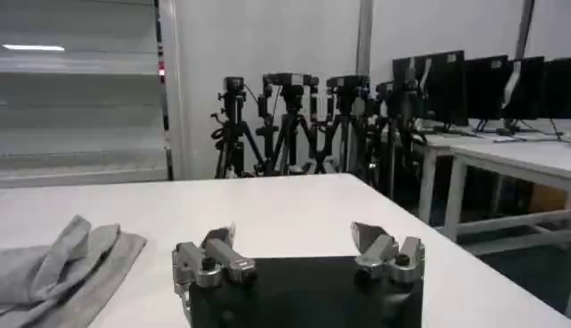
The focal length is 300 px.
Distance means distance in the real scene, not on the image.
Between the point at x=399, y=178 and the point at x=185, y=163, the distance is 1.1 metres.
The point at x=185, y=163 is at a depth of 1.6 metres.
Measured from the camera, the point at x=144, y=188 is 0.7 metres away.
The estimated depth of the point at x=124, y=206 from the camera is 0.6 metres.
Between the point at x=144, y=188 and the point at x=155, y=133, the distance is 0.8 metres.
The camera sees the point at x=399, y=178 at a depth of 1.4 metres.
Going straight from the point at x=414, y=174 to the point at x=124, y=206 covers 1.2 metres.
